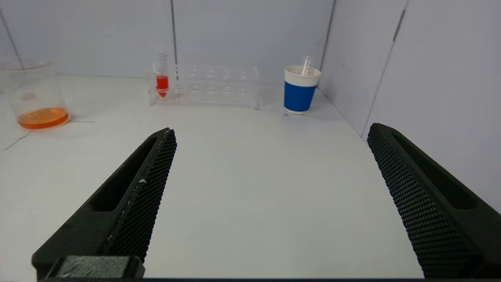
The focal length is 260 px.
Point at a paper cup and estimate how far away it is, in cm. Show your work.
Pixel: (300, 83)
Edges: (284, 89), (314, 90)
Span in the image = sqrt((314 - 284)^2 + (90 - 89)^2) = 30 px
Physical span ≈ 6.3 cm
Depth = focal length * physical span / span in the image = 260 * 6.3 / 30 = 54.6 cm
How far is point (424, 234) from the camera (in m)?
0.082
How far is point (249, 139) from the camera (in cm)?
45.9
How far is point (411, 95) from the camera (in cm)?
36.1
